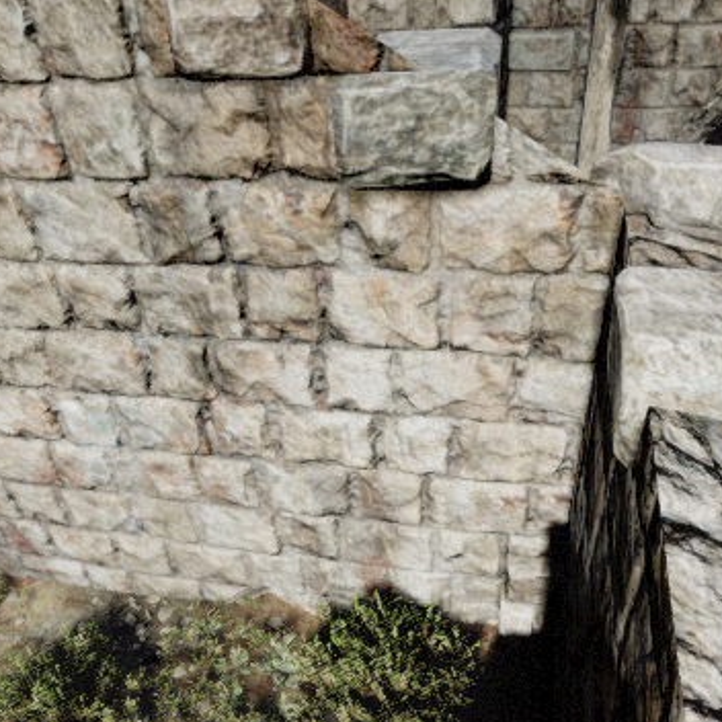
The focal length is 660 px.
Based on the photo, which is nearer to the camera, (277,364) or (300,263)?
(300,263)

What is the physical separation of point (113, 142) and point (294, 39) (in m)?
1.11

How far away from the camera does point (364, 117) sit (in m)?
2.94

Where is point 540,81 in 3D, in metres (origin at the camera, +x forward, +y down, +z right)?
(7.90, -3.25, 2.09)

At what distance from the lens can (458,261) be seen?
3320 millimetres

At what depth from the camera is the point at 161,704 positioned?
4.70m

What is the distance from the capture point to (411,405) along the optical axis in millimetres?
3886

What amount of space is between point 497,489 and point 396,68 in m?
2.51

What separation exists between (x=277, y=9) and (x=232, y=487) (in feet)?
9.91

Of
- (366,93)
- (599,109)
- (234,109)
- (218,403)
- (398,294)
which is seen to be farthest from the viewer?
(599,109)

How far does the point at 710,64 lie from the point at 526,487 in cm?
570

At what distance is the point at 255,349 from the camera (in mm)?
3882

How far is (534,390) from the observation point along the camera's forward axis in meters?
3.66

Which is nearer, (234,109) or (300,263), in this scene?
(234,109)

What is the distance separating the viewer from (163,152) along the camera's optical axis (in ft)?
10.9

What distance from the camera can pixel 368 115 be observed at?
293 centimetres

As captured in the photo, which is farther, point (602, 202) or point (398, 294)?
point (398, 294)

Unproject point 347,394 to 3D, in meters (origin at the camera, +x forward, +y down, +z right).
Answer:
(3.94, 0.21, -0.09)

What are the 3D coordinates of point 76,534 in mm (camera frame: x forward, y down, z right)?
(5310, 1442, -2350)

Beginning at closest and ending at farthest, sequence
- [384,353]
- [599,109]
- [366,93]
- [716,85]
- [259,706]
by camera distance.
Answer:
[366,93], [384,353], [259,706], [599,109], [716,85]

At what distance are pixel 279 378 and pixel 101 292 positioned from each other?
1.16 metres

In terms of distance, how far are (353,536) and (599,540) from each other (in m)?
2.24

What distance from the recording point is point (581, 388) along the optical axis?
360 cm
